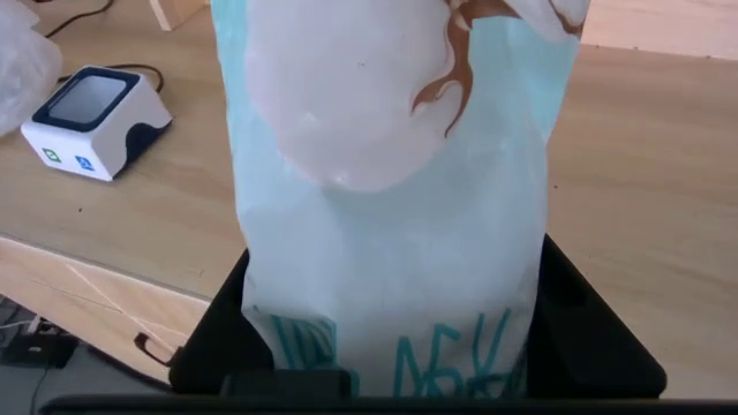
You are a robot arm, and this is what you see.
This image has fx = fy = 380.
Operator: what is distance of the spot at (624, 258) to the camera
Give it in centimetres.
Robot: Roughly 31.3 centimetres.
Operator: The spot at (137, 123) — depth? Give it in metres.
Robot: Maybe 0.402 metres.
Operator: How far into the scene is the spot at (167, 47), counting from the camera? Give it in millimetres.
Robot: About 559 millimetres from the camera.
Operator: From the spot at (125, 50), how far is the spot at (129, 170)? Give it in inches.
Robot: Roughly 11.0 inches.
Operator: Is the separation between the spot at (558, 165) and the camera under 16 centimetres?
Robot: No
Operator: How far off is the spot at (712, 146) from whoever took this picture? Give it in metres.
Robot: Somewhere near 0.391 metres.
